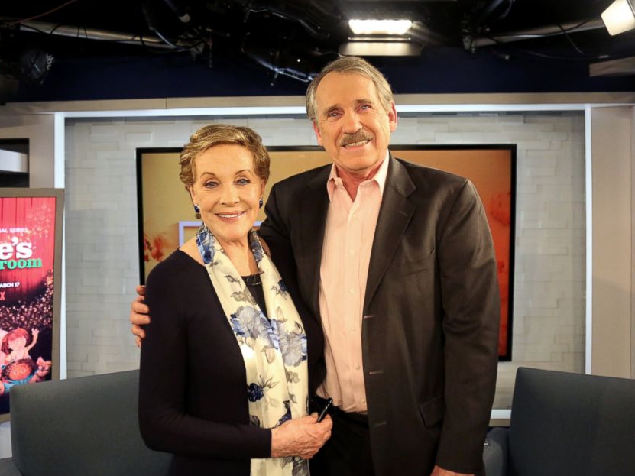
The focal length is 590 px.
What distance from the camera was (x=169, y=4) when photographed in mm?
3096

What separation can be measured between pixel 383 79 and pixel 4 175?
3557 millimetres

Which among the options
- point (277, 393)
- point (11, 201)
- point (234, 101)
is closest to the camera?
point (277, 393)

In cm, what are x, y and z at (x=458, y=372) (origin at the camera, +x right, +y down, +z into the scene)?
(38, 37, 163)

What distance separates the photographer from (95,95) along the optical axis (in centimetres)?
402

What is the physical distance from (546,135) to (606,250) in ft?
3.06

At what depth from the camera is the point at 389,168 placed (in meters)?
1.76

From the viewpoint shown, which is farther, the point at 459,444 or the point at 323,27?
the point at 323,27

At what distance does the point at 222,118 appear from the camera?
432 centimetres

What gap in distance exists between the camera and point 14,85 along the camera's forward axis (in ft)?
11.2

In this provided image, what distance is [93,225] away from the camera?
446 centimetres

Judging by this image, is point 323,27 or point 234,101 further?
point 234,101

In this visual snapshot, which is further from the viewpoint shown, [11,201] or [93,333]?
[93,333]

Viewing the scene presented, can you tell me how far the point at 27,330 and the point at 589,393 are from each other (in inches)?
121

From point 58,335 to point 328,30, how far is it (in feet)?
7.93

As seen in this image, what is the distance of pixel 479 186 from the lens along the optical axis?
4.26 m

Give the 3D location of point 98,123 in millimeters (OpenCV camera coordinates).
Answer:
(-1666, -874, 4425)

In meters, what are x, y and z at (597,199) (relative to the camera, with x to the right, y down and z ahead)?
(1.88, -0.26, 4.01)

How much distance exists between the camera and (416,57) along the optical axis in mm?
3952

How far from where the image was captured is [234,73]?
3.97m

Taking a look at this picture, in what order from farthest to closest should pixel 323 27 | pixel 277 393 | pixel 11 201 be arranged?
pixel 11 201, pixel 323 27, pixel 277 393

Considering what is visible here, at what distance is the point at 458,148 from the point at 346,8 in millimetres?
1454

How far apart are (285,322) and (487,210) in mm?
2902
